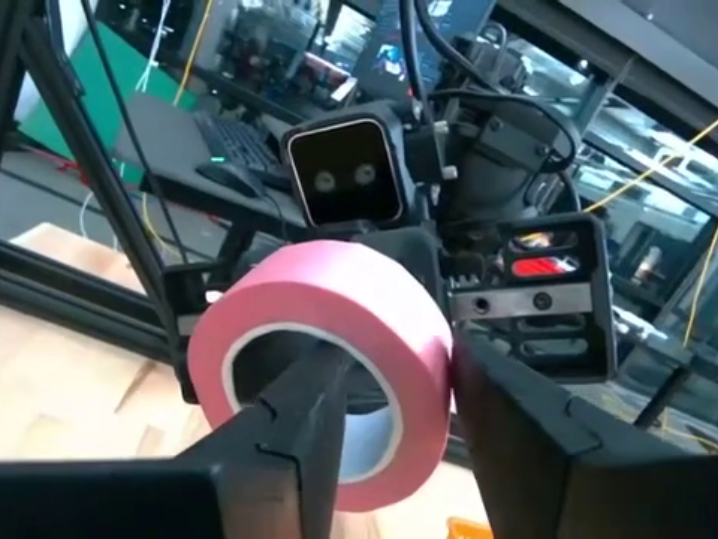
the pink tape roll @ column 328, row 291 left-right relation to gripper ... Left
